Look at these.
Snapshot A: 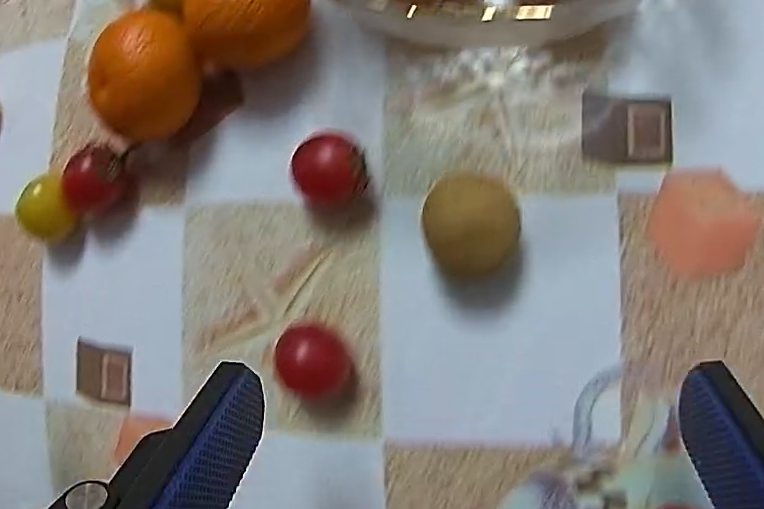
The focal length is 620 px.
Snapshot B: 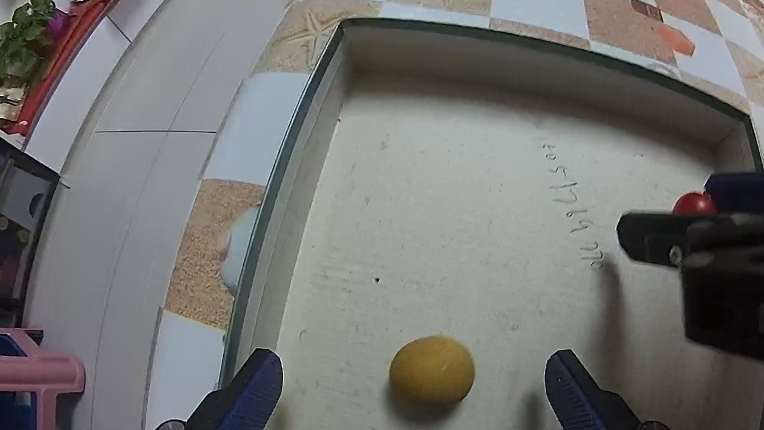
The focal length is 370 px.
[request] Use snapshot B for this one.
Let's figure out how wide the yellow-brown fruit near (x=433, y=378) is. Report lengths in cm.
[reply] 2.8 cm.
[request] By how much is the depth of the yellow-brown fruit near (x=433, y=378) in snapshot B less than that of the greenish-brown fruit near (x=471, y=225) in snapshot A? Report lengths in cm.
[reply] 3.1 cm.
